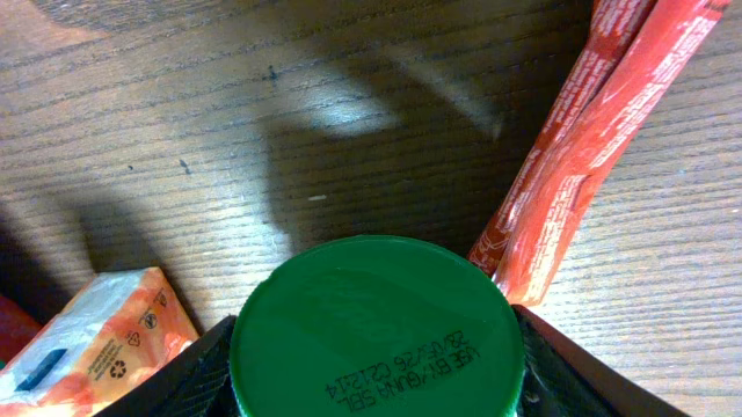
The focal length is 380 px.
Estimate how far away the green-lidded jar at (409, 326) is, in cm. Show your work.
Physical size: about 5.9 cm
Edges: (235, 326), (517, 326)
Size in pixels = 517 - 235 = 282 px
Distance = focal length * physical size / size in pixels = 380 * 5.9 / 282 = 8.0 cm
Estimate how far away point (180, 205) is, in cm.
11.4
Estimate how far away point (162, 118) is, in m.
0.099
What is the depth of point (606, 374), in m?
0.062
